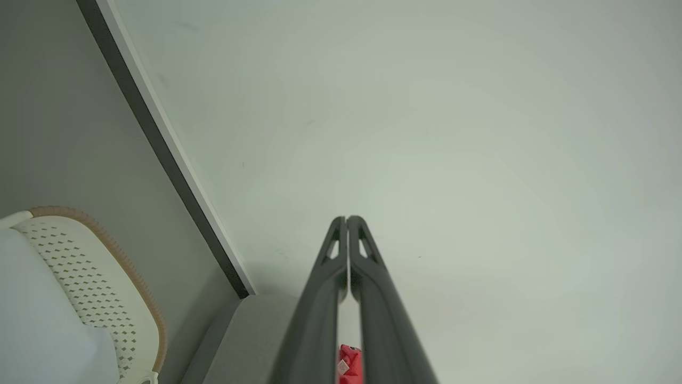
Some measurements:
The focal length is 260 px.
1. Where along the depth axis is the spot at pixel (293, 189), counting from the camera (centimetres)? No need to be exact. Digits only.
63
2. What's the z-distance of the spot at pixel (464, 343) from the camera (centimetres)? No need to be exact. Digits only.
95
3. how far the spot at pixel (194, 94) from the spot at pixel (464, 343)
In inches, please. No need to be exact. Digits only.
45
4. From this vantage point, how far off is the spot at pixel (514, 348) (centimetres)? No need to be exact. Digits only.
95
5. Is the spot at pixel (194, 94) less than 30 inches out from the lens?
Yes
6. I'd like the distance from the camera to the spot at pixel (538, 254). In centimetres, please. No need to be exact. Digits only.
69
